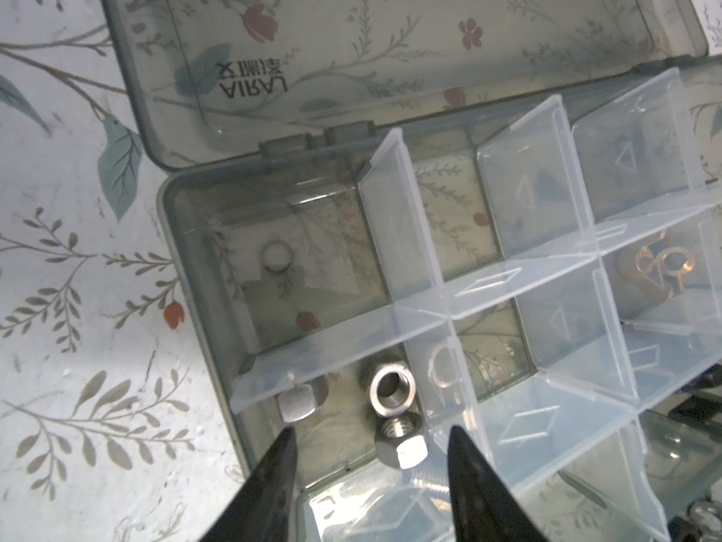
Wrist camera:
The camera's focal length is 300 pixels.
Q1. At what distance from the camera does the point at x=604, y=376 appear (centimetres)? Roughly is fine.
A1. 13

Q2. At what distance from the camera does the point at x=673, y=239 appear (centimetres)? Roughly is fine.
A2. 15

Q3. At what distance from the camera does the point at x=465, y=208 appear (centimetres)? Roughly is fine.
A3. 17

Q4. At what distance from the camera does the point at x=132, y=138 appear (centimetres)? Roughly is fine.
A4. 13

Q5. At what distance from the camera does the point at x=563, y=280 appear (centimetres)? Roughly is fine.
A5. 14

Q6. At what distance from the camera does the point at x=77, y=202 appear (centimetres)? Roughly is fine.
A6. 13

